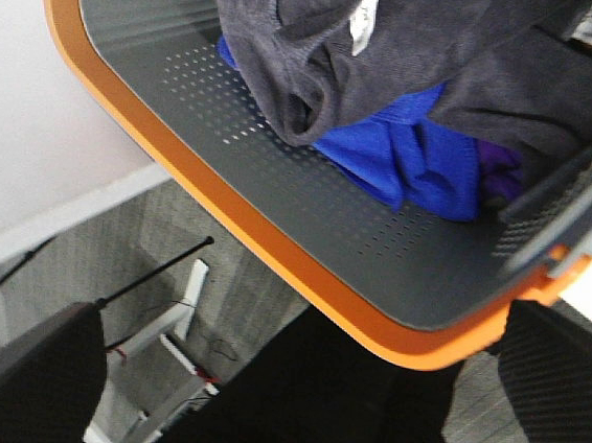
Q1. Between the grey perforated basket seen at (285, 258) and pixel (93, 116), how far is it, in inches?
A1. About 7 in.

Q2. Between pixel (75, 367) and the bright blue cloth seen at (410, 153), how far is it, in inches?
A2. About 13 in.

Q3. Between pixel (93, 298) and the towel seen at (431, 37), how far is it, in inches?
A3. About 131 in.

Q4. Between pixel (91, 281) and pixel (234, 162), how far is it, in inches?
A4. About 121 in.

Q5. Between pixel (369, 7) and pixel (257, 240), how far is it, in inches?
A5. About 6 in.

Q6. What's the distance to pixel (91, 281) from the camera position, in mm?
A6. About 3195 mm.

